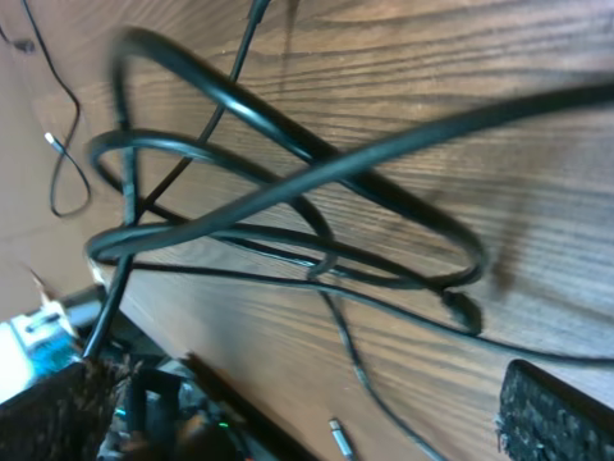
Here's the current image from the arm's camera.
Q: Check: pixel column 397, row 366 nearer than 0.45 m to camera?
A: No
B: Yes
A: B
Q: what depth is pixel column 229, row 356 at
A: 0.47 m
B: 0.22 m
A: A
Q: How far is pixel column 523, row 305 from me, looking through this camera?
A: 0.17 m
B: 0.34 m
C: 0.09 m
D: 0.04 m
A: A
Q: Can you tell how far pixel column 291, row 333 is from the camera?
A: 0.34 m
B: 0.16 m
C: 0.23 m
A: A
